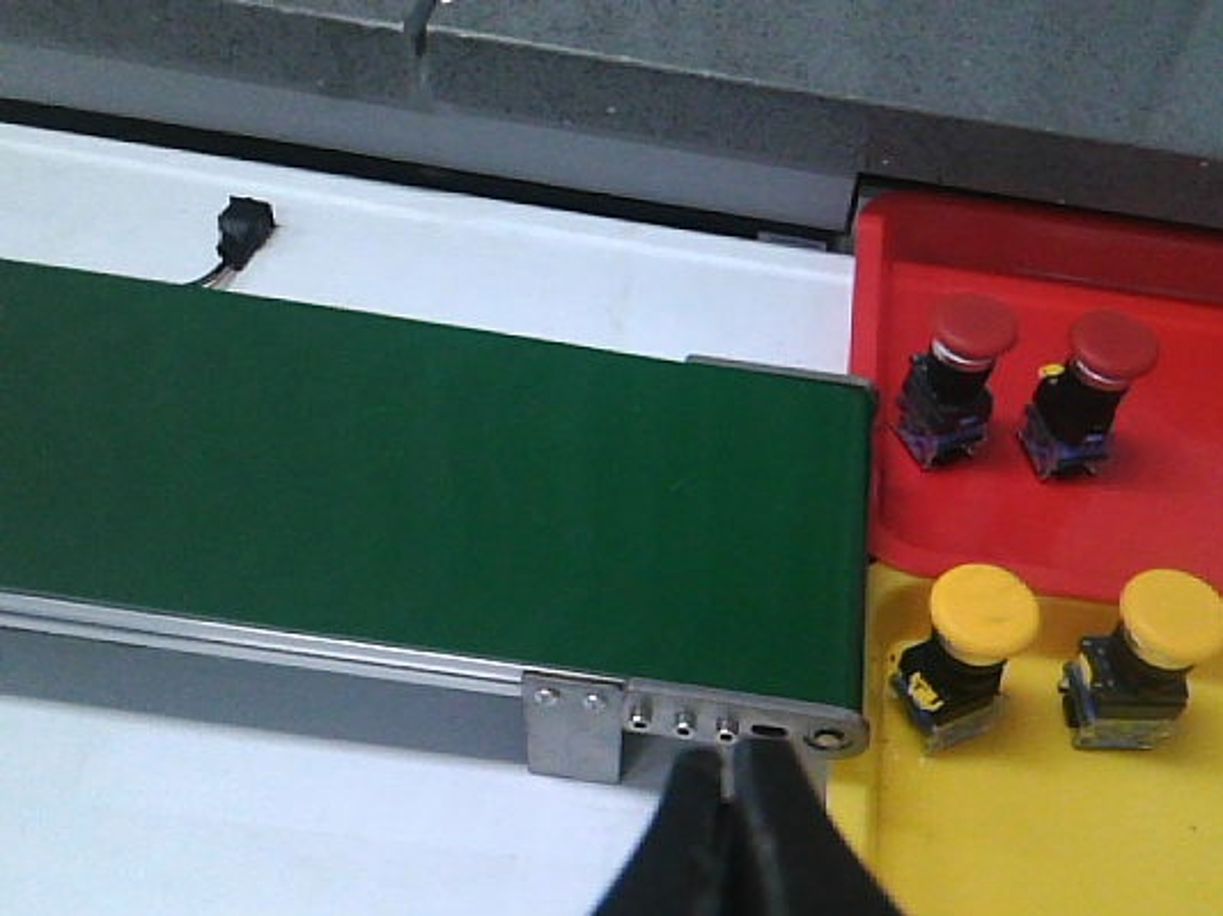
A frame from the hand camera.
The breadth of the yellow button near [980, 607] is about 3.6 cm.
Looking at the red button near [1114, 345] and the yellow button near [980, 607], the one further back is the red button.
